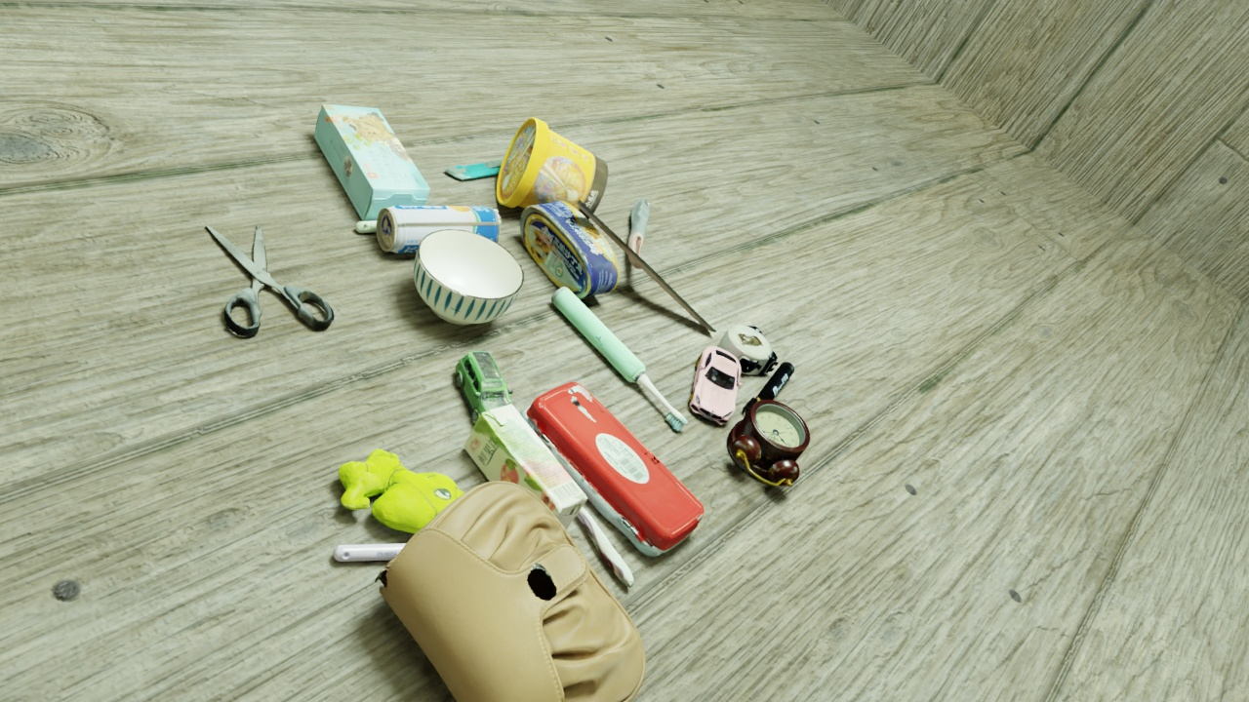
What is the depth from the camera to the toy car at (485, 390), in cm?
89.0
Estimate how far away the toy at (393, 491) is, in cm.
75.9
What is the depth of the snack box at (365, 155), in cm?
107.6
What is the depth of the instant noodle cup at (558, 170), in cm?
117.6
